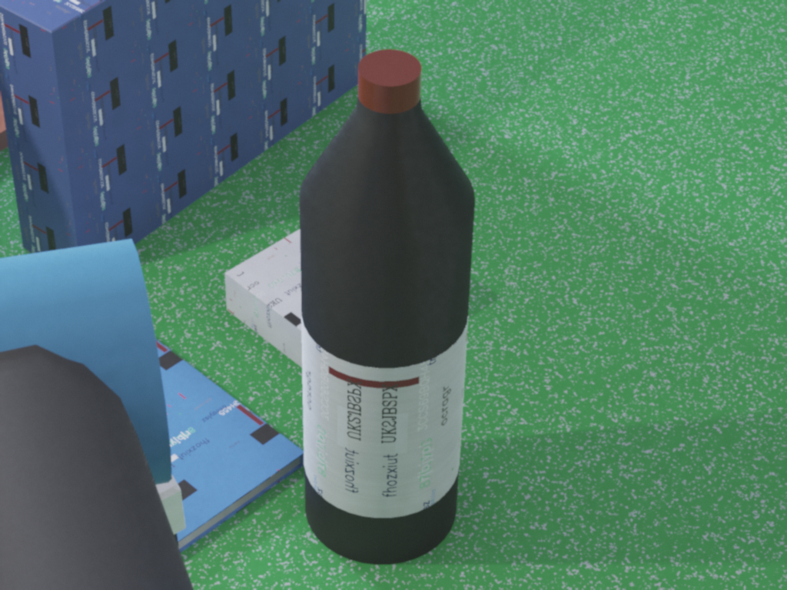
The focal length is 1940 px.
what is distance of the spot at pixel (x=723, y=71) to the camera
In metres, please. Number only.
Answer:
1.5
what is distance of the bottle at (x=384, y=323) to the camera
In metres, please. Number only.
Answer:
1.0
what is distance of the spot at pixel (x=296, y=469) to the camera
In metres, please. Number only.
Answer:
1.1
